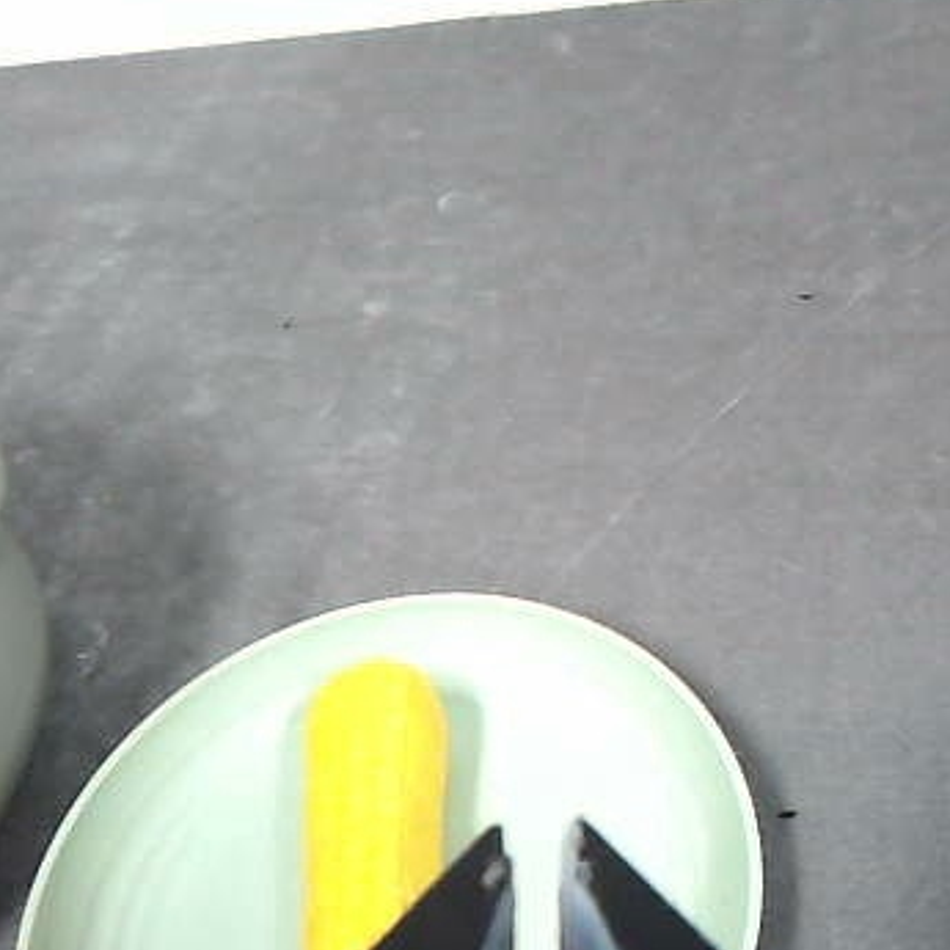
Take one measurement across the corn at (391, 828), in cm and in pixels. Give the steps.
Actual span ≈ 3.9 cm
Edge pixels: (304, 828), (444, 828)
Span in the image = 444 − 304 = 140 px
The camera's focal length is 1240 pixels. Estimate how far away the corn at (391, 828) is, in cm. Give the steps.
Distance from the camera = focal length × actual span / span in the image = 1240 × 3.9 / 140 = 34.5 cm
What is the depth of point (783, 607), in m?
0.404
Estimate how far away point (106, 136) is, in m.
0.703
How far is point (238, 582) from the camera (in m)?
0.452
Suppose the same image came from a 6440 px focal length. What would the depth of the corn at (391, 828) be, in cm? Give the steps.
Distance from the camera = focal length × actual span / span in the image = 6440 × 3.9 / 140 = 179.4 cm
